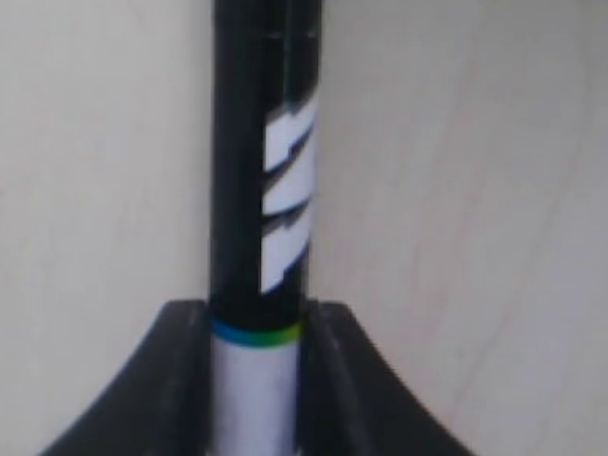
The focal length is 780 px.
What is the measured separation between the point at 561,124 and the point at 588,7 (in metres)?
0.017

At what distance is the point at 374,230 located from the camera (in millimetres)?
128

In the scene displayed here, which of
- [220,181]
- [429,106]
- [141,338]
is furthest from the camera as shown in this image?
[141,338]

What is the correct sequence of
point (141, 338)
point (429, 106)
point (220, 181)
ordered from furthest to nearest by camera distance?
point (141, 338)
point (429, 106)
point (220, 181)

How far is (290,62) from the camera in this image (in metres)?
0.086

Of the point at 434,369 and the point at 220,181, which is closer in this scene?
the point at 220,181

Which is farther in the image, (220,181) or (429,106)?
(429,106)

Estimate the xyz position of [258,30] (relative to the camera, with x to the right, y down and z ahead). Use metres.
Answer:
(-0.005, -0.022, 0.085)

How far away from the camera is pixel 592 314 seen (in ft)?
0.424

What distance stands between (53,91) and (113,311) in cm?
4.1

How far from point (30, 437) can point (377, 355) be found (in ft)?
0.278

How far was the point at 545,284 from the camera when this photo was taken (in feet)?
0.421

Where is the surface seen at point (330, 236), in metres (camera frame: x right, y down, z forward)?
(0.004, 0.001, 0.130)

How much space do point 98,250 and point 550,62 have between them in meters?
0.080

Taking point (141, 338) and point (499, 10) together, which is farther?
point (141, 338)

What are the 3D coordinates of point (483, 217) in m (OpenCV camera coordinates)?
(0.028, -0.002, 0.125)

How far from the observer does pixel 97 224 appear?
0.438 ft

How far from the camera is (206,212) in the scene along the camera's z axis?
0.130 meters

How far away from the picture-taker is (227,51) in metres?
0.088

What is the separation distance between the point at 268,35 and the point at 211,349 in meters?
0.043

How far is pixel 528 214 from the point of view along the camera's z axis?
0.407 ft

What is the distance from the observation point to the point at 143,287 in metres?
0.137

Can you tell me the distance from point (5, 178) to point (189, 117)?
35 millimetres
